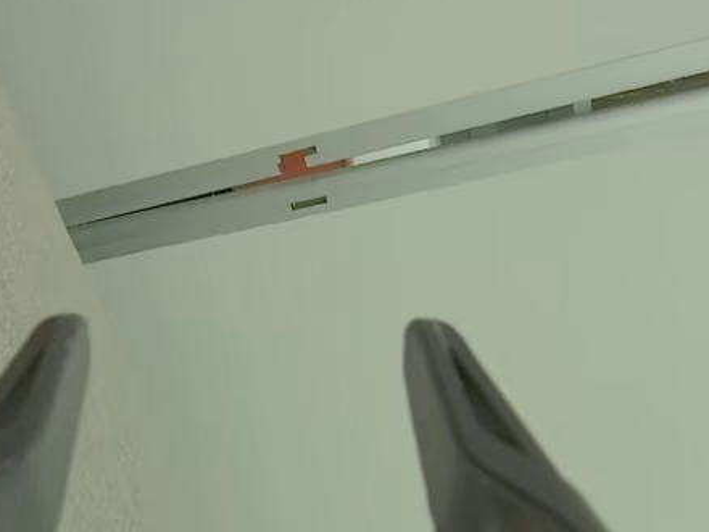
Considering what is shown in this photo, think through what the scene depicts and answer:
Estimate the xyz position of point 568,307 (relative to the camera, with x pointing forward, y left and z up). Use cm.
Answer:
(84.6, -21.3, -4.3)

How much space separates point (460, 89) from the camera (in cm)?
72.0

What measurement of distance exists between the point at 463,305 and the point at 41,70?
46.8 cm

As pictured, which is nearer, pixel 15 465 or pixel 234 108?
pixel 15 465

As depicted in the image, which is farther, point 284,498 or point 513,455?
point 284,498

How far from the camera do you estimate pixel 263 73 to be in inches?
27.17

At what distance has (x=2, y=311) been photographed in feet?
1.03

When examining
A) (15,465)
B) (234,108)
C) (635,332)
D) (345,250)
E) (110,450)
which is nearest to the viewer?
(15,465)

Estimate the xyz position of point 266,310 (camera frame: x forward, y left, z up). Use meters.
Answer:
(0.809, 0.090, -0.046)

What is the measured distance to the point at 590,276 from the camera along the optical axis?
0.83 meters

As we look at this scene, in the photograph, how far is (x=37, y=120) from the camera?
2.243 feet

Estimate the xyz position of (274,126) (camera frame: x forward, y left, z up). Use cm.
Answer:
(71.4, 7.2, 12.6)

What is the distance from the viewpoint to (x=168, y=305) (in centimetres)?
79.5

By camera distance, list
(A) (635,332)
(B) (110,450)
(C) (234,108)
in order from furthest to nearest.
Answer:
1. (A) (635,332)
2. (C) (234,108)
3. (B) (110,450)

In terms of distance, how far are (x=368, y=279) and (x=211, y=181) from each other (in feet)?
0.61

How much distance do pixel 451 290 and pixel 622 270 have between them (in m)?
0.17

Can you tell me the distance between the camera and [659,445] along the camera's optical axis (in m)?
0.95

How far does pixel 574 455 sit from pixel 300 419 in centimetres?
31.9

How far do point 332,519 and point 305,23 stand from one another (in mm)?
591

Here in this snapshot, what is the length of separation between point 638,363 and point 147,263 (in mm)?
530

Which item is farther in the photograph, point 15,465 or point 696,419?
point 696,419

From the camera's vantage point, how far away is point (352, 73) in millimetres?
700

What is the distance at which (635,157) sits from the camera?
77.5cm
